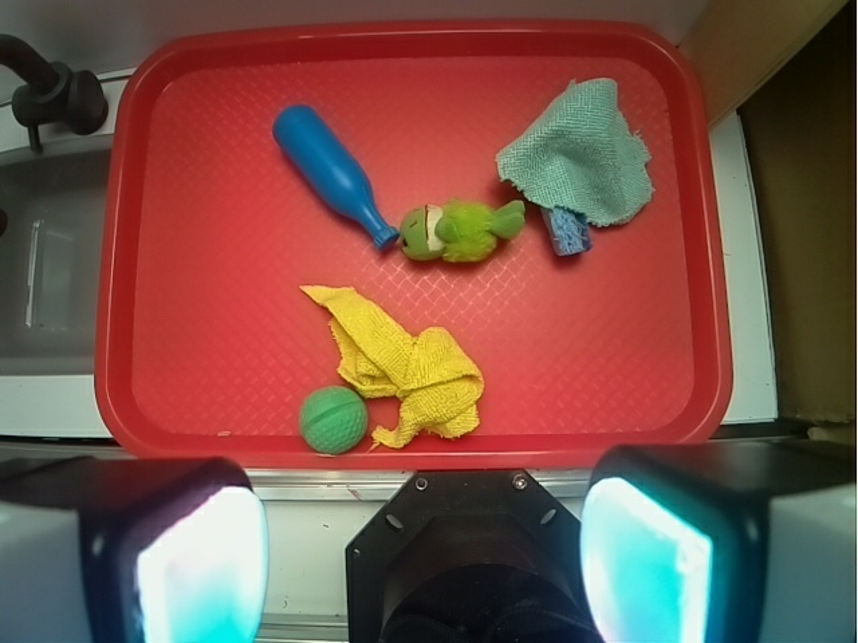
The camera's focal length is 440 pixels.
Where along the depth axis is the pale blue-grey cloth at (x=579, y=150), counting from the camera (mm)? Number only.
276
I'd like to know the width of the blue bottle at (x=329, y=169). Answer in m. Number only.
0.03
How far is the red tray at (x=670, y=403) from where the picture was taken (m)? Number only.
0.29
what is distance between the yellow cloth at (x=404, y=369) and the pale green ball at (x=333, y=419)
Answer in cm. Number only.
5
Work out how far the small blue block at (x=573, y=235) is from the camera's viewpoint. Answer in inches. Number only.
11
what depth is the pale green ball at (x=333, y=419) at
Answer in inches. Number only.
10
